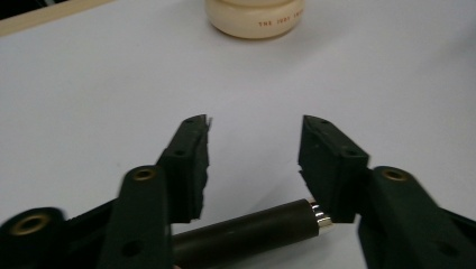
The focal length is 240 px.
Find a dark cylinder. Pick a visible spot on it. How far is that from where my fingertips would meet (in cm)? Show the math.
Where the fingertips would meet: pixel (260, 148), depth: about 11.2 cm
Dark cylinder: pixel (247, 230), depth: about 11.1 cm
Forward = object depth - fingertip depth = 11.1 - 11.2 = -0.1 cm
Right of the fingertips: about -0.6 cm
Down from the fingertips: about 3.8 cm
Straight-line distance = sqrt(forward^2 + right^2 + down^2) = sqrt((-0.1)^2 + (-0.6)^2 + 3.8^2) = 3.8 cm
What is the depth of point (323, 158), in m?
0.084
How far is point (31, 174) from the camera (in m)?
0.147
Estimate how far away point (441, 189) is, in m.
0.140
